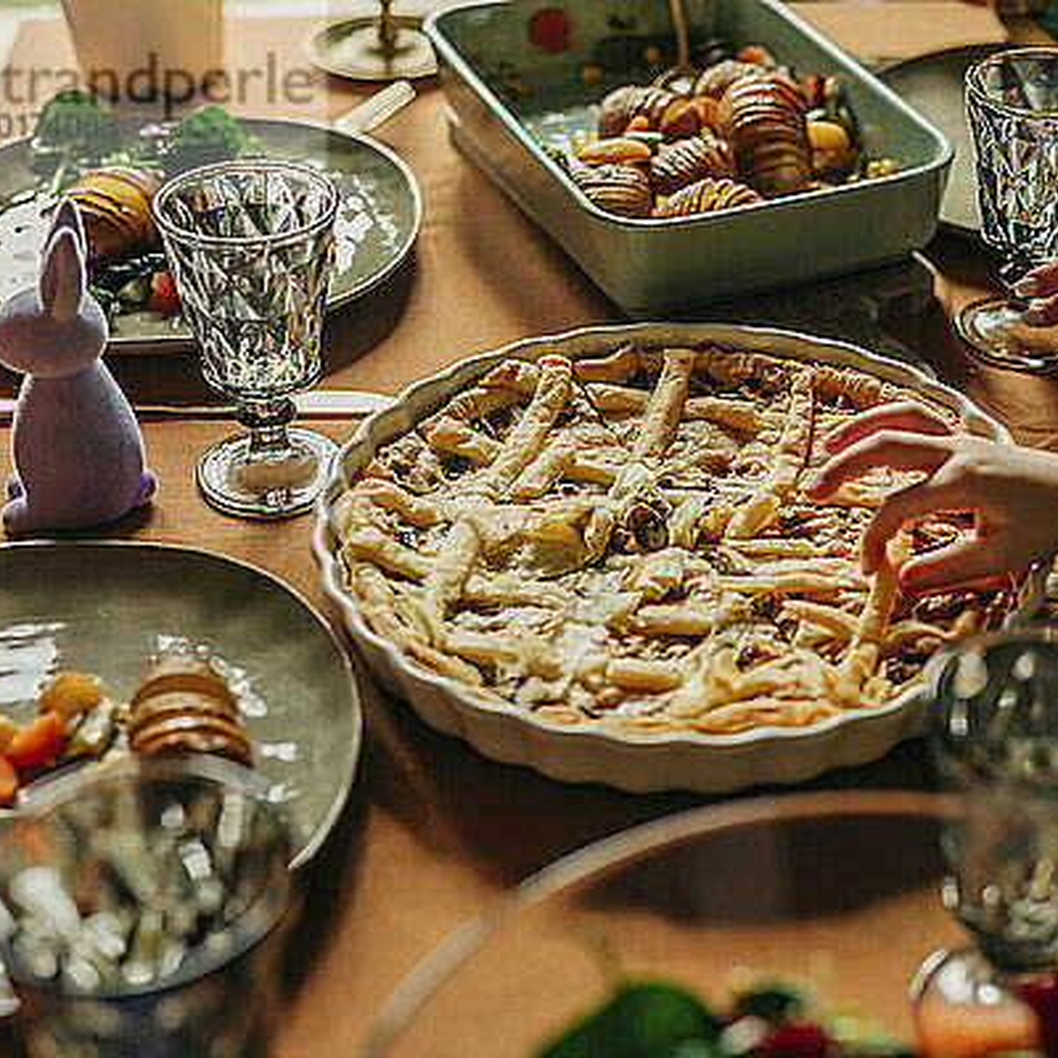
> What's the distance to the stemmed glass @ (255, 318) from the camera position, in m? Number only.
1.117
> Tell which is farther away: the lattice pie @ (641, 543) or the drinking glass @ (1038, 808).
lattice pie
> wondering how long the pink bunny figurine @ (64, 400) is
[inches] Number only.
5.3
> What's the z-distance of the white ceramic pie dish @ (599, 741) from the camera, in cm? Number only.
96.2
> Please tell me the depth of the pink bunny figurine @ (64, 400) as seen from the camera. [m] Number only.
1.086
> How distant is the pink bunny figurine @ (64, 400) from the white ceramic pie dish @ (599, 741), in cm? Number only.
28.9
